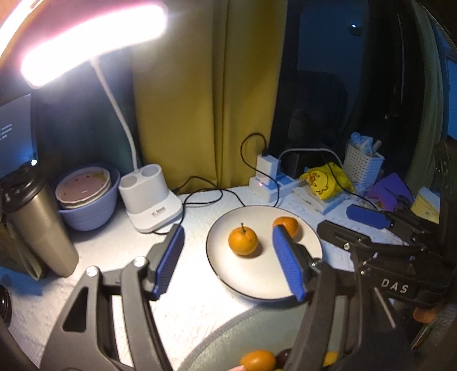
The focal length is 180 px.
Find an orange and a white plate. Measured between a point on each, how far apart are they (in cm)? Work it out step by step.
Orange: at (243, 241), depth ≈ 22.9 cm
White plate: at (257, 277), depth ≈ 21.5 cm
Offset across the image ≈ 5.5 cm
Depth offset = 22.9 - 21.5 = 1.4 cm
Distance = sqrt(offset across the image^2 + depth offset^2) = sqrt(5.5^2 + 1.4^2) = 5.7 cm
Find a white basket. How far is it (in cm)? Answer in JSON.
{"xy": [362, 168], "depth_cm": 36.5}
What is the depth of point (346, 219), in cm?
31.6
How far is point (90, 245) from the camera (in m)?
0.221
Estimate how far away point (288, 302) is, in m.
0.182
